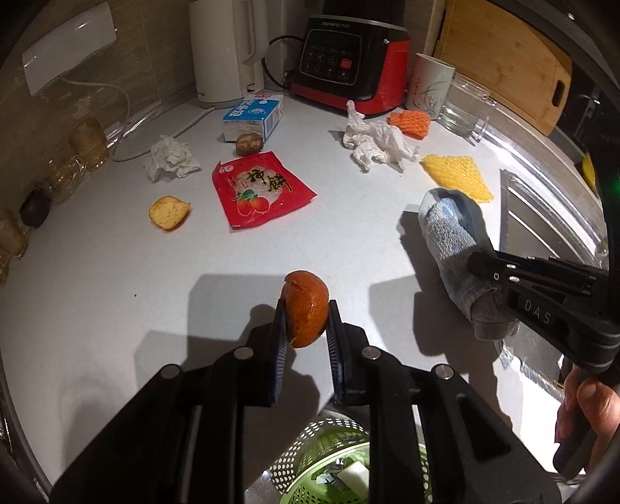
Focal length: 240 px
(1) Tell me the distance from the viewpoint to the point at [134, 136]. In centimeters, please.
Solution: Approximately 35.6 cm.
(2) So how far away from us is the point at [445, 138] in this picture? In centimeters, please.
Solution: Looks like 36.4 cm.
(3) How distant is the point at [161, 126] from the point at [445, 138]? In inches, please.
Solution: Looks like 22.1 in.
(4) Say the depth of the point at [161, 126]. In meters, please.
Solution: The depth is 0.367 m.
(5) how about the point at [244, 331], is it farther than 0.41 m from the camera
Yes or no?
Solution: no
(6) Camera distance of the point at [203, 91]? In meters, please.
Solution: About 0.365 m.
